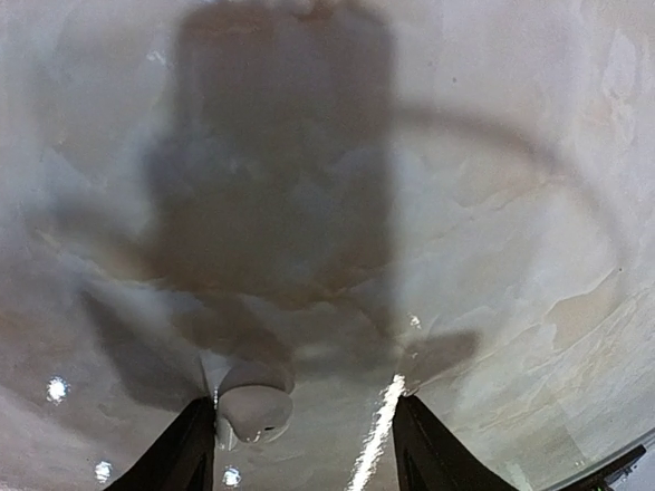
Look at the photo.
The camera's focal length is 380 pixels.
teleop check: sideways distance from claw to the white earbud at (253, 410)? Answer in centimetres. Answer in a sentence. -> The sideways correction needed to align the end effector with the white earbud at (253, 410) is 1.2 cm to the left.
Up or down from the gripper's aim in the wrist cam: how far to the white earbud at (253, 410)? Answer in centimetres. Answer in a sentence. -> In the tool frame, the white earbud at (253, 410)'s up/down displacement from the approach line is 1.0 cm up.
